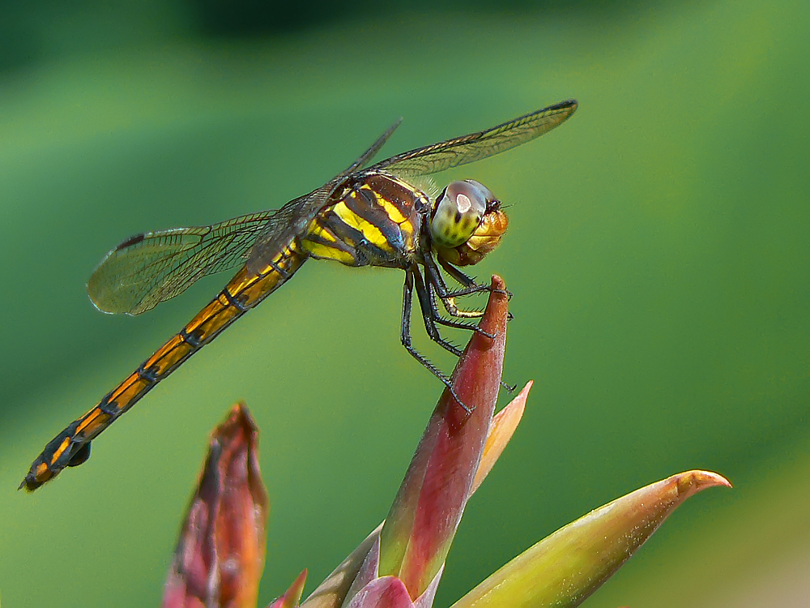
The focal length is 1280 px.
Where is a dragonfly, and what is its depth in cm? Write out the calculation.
Pixel: (303, 233)
Opposite edges: (23, 481), (574, 108)
Span in pixels = √((574 − 23)² + (481 − 108)²) = 665 px
Physical span ≈ 4.8 cm
Depth = focal length × physical span ÷ span in pixels = 1280 × 4.8 ÷ 665 = 9.2 cm
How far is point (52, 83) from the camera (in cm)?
10.2
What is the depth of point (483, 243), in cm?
8.6
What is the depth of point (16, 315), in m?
0.093
